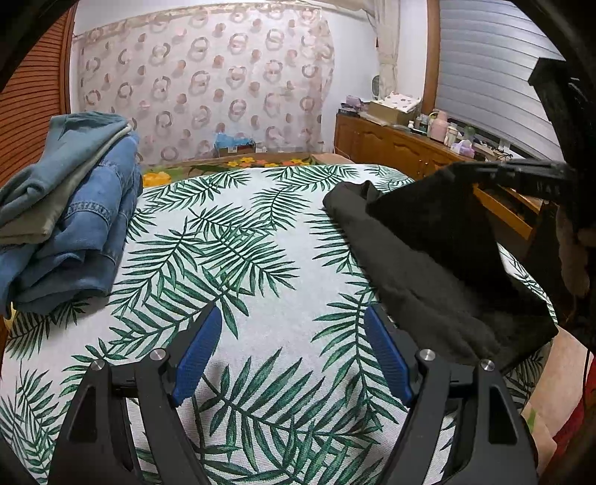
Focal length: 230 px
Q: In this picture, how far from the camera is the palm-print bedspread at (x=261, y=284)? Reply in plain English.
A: Seen from the camera, the palm-print bedspread at (x=261, y=284) lies at a depth of 18.0 centimeters.
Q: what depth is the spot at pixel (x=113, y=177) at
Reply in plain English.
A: The range from the camera to the spot at pixel (x=113, y=177) is 17.0 centimeters.
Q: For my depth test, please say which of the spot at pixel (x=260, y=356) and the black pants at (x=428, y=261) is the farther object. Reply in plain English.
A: Between the spot at pixel (x=260, y=356) and the black pants at (x=428, y=261), the one lying at greater depth is the black pants at (x=428, y=261).
